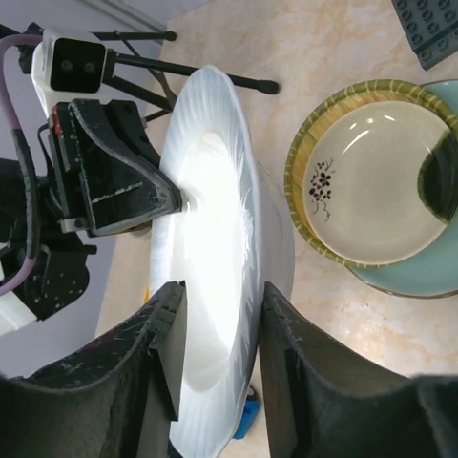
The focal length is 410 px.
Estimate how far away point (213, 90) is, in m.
0.189
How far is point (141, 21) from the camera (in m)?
0.834
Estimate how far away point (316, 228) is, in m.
0.421
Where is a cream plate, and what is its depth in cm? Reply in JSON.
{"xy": [376, 221], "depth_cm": 39.0}
